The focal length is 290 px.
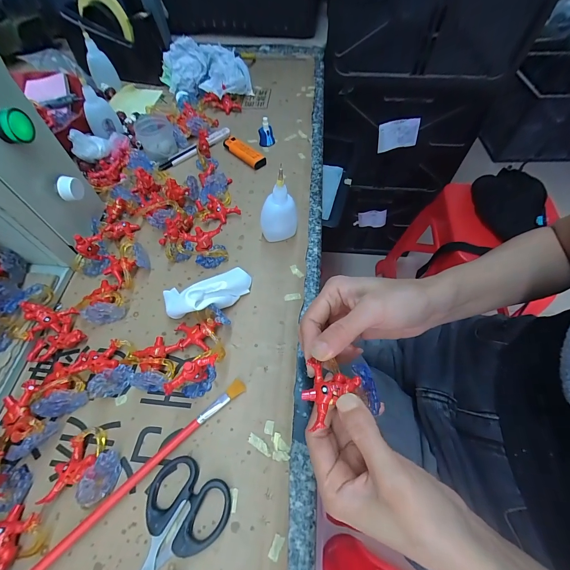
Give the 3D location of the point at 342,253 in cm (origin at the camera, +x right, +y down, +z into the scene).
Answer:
(25.1, -13.6, 126.2)

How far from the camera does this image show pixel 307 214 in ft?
1.313

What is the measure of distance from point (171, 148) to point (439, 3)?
59.3cm

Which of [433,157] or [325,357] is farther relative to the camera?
[433,157]

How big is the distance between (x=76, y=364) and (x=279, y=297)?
0.701 ft

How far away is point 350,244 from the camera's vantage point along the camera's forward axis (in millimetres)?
1210

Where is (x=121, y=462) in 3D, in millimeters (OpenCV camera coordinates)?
(-140, 152, 250)

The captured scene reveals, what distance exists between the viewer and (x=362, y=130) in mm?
771

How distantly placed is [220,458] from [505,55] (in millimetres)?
942

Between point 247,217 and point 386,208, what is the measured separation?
785mm

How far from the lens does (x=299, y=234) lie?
37.7 centimetres

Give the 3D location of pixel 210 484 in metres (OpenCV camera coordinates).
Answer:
(-0.059, 0.159, 0.233)

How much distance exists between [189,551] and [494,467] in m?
0.286

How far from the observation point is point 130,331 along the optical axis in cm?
31.4

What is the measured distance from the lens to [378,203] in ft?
3.336

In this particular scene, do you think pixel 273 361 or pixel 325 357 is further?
pixel 273 361

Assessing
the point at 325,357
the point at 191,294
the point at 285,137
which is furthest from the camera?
the point at 285,137

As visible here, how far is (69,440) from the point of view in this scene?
10.27 inches

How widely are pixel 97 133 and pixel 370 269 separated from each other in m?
1.097

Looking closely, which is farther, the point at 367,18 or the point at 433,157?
the point at 433,157

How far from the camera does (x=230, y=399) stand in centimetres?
27.0

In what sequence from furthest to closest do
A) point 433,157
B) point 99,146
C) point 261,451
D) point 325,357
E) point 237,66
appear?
point 433,157 → point 237,66 → point 99,146 → point 261,451 → point 325,357

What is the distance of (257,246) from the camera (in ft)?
1.217
